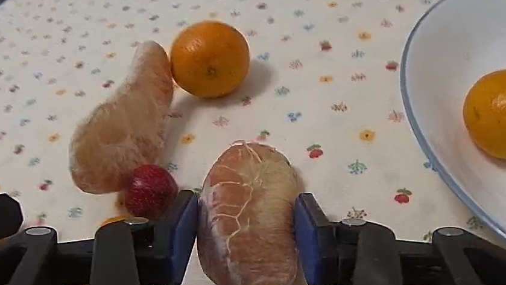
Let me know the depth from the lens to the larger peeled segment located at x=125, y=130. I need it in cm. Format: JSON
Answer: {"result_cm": 19.5}
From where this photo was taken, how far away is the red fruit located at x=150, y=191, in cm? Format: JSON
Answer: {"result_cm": 18.0}
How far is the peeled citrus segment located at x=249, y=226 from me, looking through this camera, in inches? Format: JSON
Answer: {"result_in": 4.8}
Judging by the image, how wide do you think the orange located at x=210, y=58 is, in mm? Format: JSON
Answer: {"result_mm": 42}
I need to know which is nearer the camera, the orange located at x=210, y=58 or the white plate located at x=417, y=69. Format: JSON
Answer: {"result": "white plate"}
